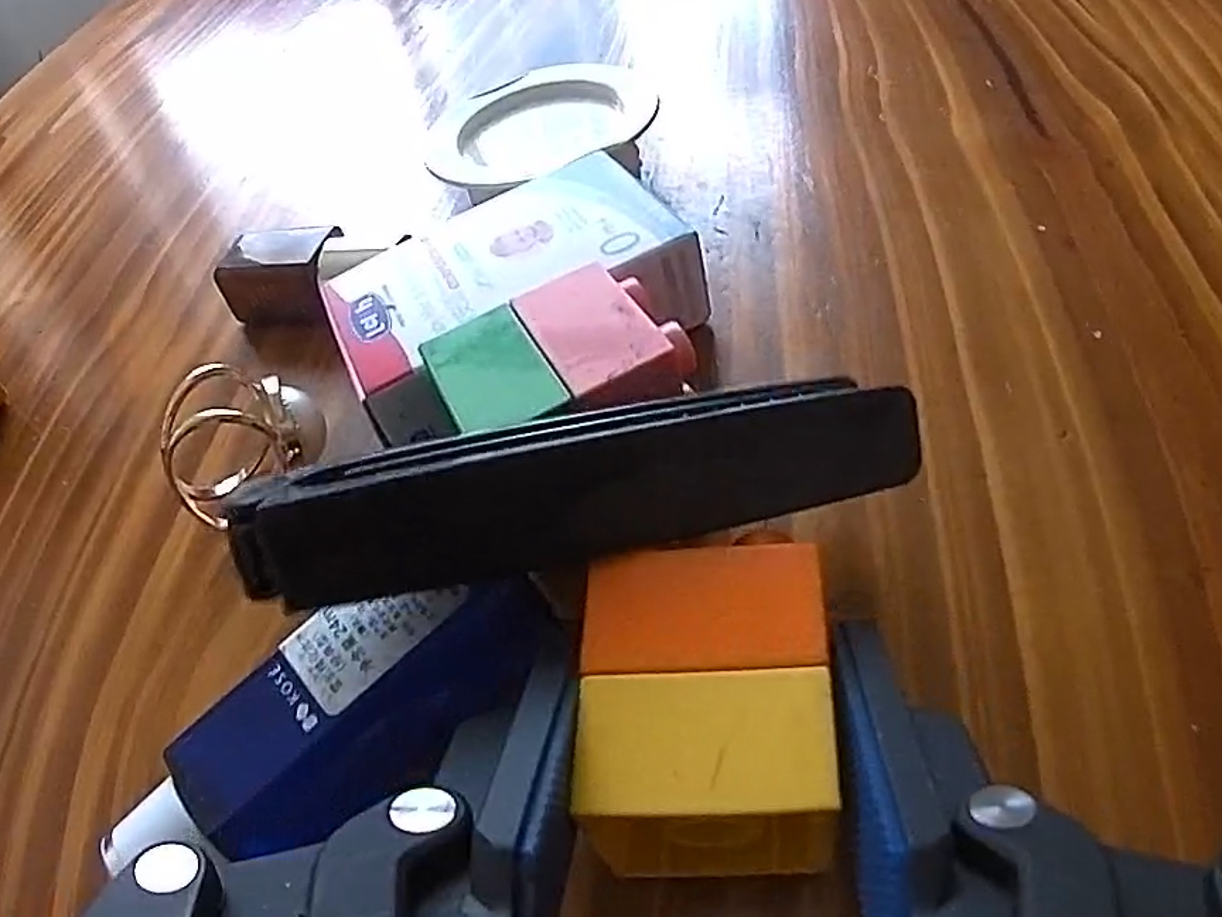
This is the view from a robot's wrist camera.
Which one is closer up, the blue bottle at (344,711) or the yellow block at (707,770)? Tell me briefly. Pretty sure it's the yellow block.
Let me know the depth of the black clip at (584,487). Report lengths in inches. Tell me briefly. Maybe 4.5 in.
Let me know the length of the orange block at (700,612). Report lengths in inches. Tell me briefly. My estimate is 1.3 in.
